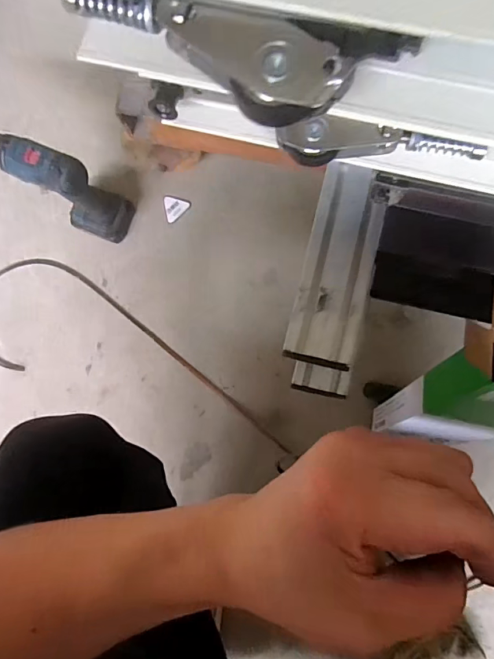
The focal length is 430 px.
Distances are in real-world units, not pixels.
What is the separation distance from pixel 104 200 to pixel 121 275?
126 millimetres

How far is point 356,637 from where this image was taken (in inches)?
6.65

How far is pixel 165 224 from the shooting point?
2.361ft

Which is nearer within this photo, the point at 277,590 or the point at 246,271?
the point at 277,590

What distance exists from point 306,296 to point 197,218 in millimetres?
443

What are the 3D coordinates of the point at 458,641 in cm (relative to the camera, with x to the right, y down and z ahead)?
(28.9, 42.6, 59.1)

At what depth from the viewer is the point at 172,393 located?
2.291ft

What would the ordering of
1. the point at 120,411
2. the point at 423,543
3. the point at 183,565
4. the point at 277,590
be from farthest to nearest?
1. the point at 120,411
2. the point at 183,565
3. the point at 277,590
4. the point at 423,543

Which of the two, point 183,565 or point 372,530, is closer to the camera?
point 372,530

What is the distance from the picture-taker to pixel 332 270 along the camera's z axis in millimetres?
318

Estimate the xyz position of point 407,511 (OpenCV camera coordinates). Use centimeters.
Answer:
(5.9, 6.7, 16.0)

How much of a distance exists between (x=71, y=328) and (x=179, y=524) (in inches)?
22.06

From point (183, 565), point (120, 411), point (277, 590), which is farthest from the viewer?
point (120, 411)

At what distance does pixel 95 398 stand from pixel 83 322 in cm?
12.5

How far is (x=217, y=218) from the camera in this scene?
704 mm

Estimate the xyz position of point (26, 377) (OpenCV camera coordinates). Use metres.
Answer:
(-0.362, 0.079, 0.711)

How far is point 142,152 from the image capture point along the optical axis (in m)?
0.643

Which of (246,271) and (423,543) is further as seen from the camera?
(246,271)

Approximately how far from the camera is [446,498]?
0.166 m

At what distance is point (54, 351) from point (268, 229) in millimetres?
401

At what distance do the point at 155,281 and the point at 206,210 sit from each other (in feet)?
0.475

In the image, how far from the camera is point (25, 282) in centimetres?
73.6

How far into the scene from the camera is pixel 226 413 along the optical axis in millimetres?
698
